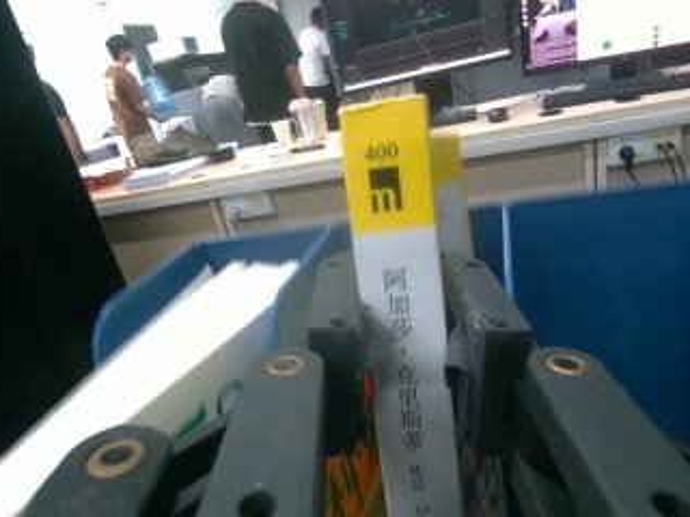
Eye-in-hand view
Input: Could you estimate how far the rack at (613,291) is from the camera?
[A] 0.9 metres
[B] 0.2 metres
[C] 0.3 metres
[D] 0.5 metres
Output: B
Input: Depth to the point at (559,65), please.
[A] 0.4 metres
[B] 1.5 metres
[C] 0.8 metres
Output: B
Input: Checking: how far is the point at (115,186) from my camera right now?
[A] 0.4 metres
[B] 1.9 metres
[C] 0.9 metres
Output: B
